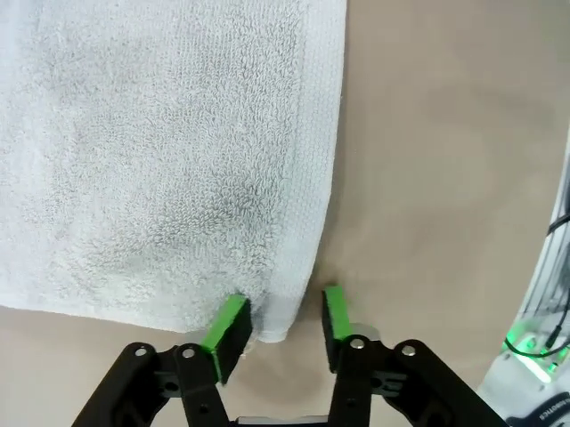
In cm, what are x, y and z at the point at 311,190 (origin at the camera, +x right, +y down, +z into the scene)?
(1.1, -1.2, 13.7)

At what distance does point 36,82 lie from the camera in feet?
0.358

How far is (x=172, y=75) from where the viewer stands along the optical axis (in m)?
0.116

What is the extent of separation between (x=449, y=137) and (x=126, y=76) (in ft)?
0.474

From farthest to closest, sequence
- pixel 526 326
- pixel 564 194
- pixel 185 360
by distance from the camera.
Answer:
pixel 526 326
pixel 564 194
pixel 185 360

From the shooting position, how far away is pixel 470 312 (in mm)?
167

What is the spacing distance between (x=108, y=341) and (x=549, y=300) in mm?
536

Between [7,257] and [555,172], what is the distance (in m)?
0.323

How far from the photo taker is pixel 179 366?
9.3 centimetres

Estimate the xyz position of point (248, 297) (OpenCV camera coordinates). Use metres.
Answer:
(-0.017, 0.036, 0.146)

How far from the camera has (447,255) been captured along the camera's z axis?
15.2cm

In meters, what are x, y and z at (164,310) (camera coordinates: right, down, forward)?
(-0.060, 0.046, 0.151)

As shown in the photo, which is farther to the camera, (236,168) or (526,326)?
(526,326)

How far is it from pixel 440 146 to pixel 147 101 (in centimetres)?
12.9

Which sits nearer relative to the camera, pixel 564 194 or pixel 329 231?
pixel 329 231

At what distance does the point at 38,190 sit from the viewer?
126 millimetres

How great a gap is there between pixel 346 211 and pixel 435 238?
5.0 cm

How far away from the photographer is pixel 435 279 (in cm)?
15.6

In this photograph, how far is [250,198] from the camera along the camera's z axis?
0.446ft

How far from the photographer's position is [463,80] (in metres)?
0.124

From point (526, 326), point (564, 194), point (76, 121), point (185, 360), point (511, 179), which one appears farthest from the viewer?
point (526, 326)

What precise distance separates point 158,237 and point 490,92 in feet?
0.565

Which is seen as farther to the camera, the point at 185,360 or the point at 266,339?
the point at 266,339
